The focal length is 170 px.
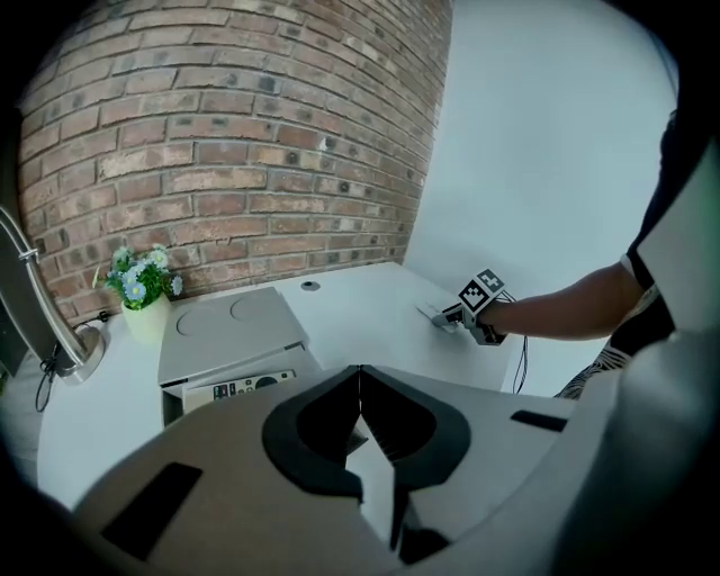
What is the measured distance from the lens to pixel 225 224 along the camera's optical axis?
0.338 m

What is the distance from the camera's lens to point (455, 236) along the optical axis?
0.678 m

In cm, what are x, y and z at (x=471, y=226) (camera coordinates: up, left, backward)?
(24.8, -47.5, -61.3)

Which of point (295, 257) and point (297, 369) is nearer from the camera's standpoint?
point (297, 369)

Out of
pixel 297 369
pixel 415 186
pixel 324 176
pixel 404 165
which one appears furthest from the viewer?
pixel 415 186

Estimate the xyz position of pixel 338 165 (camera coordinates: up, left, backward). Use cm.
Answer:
(35.5, 5.9, -43.9)

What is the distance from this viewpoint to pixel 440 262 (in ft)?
2.479

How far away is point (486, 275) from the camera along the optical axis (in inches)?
12.41

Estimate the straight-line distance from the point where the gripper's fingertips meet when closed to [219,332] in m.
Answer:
0.278

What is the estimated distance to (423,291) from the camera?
0.621 meters

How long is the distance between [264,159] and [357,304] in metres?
0.445

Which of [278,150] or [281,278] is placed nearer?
[278,150]

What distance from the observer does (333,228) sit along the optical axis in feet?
1.783

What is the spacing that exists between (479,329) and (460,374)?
11.0 cm

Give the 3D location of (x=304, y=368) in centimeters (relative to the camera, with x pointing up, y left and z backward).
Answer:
(-12.9, 8.4, -24.3)

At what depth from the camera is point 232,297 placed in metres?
0.320

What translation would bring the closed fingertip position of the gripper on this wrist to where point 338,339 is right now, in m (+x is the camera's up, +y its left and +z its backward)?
(-0.061, 0.051, -0.242)

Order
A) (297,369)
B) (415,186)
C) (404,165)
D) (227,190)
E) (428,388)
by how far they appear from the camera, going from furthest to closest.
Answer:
1. (415,186)
2. (404,165)
3. (227,190)
4. (297,369)
5. (428,388)

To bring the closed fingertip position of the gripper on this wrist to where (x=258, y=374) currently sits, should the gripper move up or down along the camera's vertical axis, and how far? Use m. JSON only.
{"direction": "down", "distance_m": 0.082}

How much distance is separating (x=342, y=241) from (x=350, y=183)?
0.195 m

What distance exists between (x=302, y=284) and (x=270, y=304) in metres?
0.186

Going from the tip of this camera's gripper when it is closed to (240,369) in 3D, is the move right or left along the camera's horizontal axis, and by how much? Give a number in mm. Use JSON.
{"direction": "left", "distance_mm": 184}

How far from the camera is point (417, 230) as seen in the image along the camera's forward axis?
0.804 meters

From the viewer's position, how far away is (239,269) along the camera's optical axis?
41.1 cm

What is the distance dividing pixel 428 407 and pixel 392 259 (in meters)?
0.809

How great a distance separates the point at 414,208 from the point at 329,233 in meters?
0.469

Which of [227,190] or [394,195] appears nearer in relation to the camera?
[227,190]
